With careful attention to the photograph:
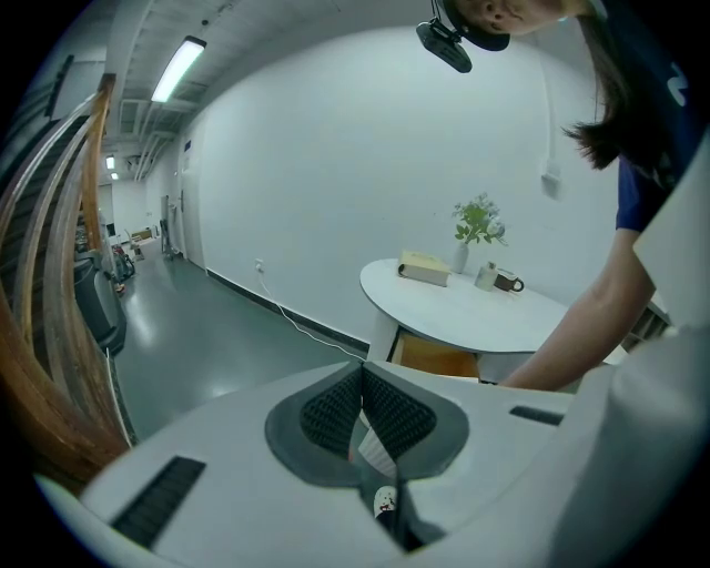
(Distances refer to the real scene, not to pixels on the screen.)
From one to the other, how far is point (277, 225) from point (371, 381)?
121.7 centimetres

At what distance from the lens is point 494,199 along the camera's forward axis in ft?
1.923

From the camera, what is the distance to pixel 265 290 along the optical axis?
134.9 centimetres

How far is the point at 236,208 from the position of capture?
1.177 metres

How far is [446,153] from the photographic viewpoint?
59.5cm

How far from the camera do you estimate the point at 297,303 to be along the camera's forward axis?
124.8 centimetres

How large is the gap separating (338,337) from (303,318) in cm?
32.3

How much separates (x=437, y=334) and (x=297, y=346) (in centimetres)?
107.4

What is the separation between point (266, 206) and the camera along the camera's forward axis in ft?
3.458

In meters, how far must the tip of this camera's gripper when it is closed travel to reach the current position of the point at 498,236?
0.592

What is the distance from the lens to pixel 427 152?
2.043ft

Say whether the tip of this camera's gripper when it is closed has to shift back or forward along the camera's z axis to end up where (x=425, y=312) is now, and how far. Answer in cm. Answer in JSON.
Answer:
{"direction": "forward", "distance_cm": 22.9}

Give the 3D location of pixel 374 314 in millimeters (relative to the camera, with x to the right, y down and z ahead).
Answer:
(103, 202, 1024)

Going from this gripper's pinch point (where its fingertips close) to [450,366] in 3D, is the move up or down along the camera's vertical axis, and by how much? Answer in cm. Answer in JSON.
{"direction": "down", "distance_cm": 19.5}

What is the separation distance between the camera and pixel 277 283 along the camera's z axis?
49.44 inches

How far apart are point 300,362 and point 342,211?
0.963 metres

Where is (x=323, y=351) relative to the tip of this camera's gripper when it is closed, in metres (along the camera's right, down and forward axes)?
(-0.251, 0.436, 1.009)

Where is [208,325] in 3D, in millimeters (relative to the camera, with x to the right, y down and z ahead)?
(-1203, 350, 1057)

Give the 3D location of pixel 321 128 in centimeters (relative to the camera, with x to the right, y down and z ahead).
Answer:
(-20.8, -87.6, 73.9)

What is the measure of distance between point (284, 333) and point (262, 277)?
512 millimetres

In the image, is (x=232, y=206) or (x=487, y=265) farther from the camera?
(x=232, y=206)

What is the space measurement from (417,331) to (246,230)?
1.477m

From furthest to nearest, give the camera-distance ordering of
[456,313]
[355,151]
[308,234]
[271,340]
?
[271,340] → [308,234] → [355,151] → [456,313]

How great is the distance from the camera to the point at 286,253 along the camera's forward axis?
1.120m

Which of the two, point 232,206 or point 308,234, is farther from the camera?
point 232,206

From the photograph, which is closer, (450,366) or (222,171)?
(450,366)

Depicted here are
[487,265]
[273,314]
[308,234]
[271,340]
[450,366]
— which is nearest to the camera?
[450,366]
